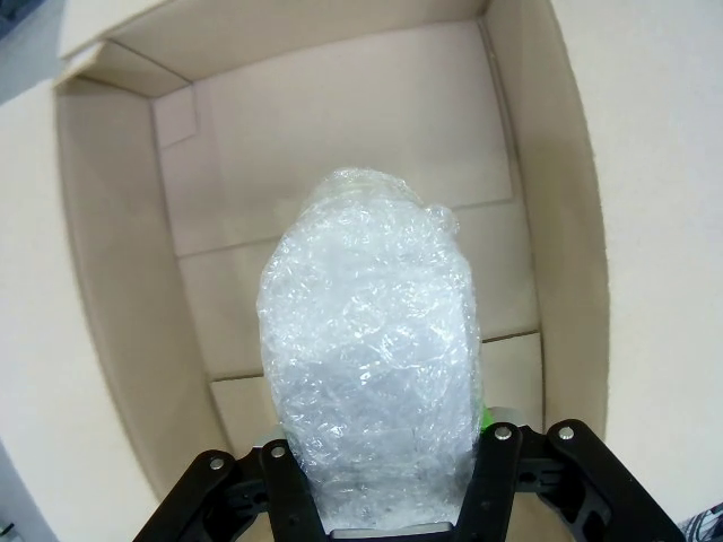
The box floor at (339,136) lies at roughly 253 millimetres from the camera.
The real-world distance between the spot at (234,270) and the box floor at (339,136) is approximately 116 millimetres.
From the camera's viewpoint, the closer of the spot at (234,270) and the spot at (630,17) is the spot at (630,17).
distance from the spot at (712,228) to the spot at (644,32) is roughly 95 millimetres
